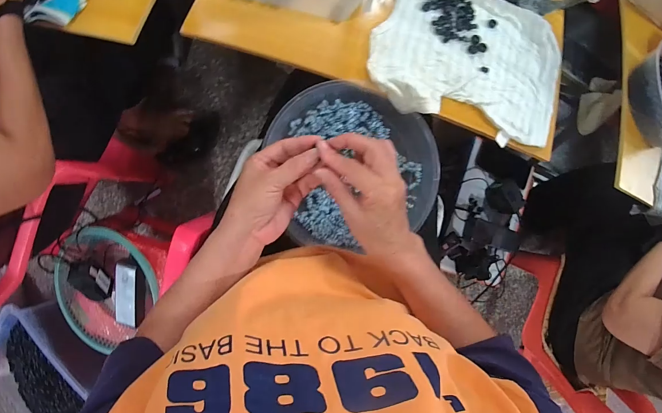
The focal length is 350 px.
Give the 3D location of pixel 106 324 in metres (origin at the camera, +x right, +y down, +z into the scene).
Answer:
(-0.478, 0.256, 0.605)

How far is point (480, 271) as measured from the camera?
30.15 inches

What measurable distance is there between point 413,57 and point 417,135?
4.44 inches

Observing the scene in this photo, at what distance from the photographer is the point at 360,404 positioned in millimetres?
213

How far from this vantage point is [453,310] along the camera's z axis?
0.38 m

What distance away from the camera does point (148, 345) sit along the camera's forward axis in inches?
12.08

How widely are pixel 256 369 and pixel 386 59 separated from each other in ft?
1.34

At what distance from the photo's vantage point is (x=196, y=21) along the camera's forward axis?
0.42 m

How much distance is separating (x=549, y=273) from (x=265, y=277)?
2.341 feet

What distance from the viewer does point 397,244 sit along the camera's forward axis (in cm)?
35.4

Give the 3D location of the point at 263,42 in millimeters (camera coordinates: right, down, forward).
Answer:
(-95, -217, 431)

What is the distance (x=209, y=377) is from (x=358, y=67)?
40.0 cm

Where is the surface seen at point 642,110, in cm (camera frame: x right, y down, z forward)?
(57.4, -16.6, 44.5)

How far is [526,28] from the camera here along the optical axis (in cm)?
47.2

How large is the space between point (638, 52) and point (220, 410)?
0.90 m

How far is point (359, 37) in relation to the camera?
44.7 centimetres

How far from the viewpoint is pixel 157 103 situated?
0.86 m

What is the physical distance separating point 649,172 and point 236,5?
79.7 cm
